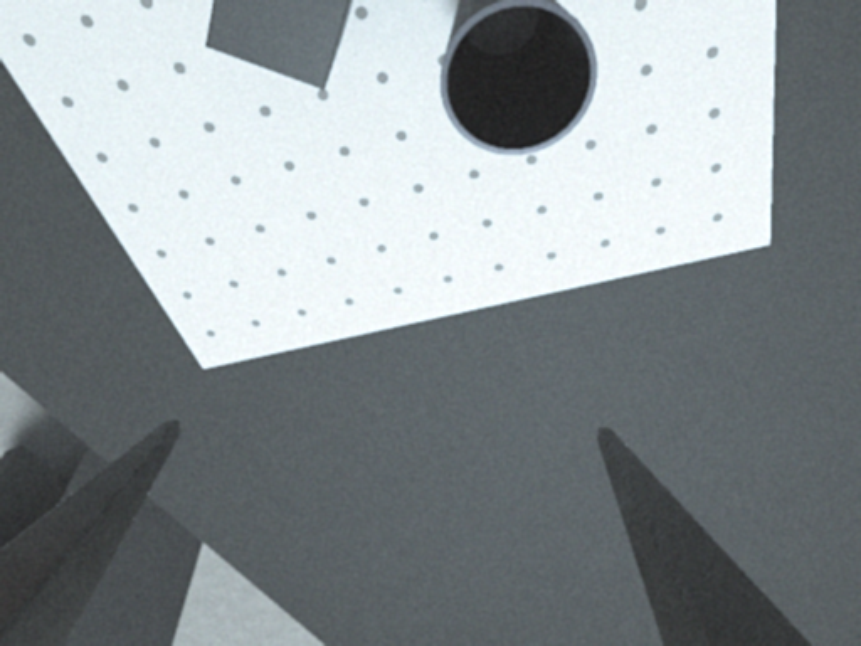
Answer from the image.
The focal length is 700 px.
Q: Find the gripper displacement, left-right and up-down in the camera view, that aligns it with the cup. [cm]
A: 5.4 cm right; 6.1 cm up.
Q: How far must you still advance to be level with the cup? [cm]
A: About 27.6 cm.
Q: Checking alignment with the spot at column 237, row 221: does the arm go left or right?
A: Left.
Q: Looking at the image, is the spot at column 624, row 340 situated on the gripper's left or right?
A: Right.
Q: How far must the end effector move forward until its tips are level with the spot at column 431, row 51? [cm]
A: About 30.8 cm.
Q: To line the hand up with the spot at column 431, row 51, how far left or right, and how far up or down? [cm]
A: 0.6 cm right; 7.2 cm up.
Q: How far forward is the spot at column 237, row 221, measured from the fingertips along where the gripper points? [cm]
A: About 33.8 cm.
Q: Advance the TCP 87 cm along its approach direction: would it remain short of the spot at column 624, row 340?
A: No.
